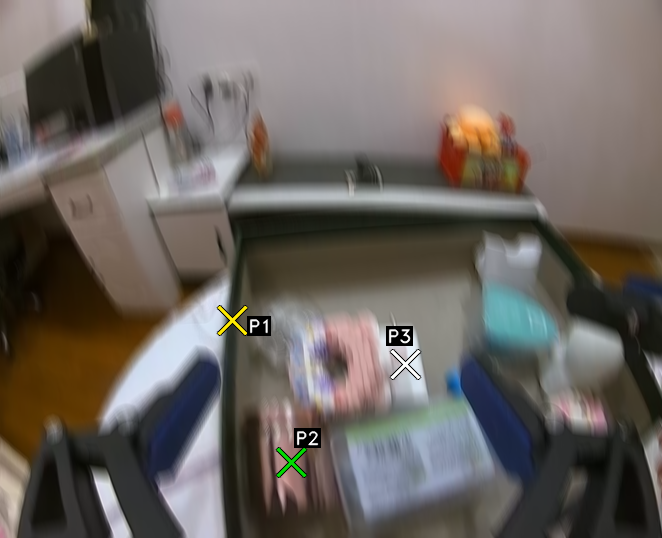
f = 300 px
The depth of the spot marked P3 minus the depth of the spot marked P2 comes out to 6 cm.
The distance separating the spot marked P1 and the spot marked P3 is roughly 11 cm.
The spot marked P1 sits 17 cm from the camera.
